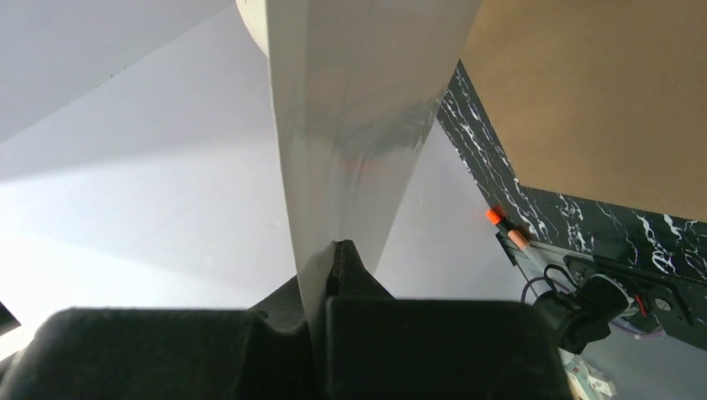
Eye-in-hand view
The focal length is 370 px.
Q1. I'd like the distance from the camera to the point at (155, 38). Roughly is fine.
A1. about 27 inches

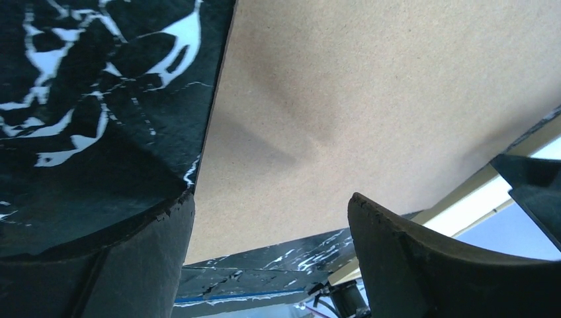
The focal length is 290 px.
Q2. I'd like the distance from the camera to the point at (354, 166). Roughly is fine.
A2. about 8 inches

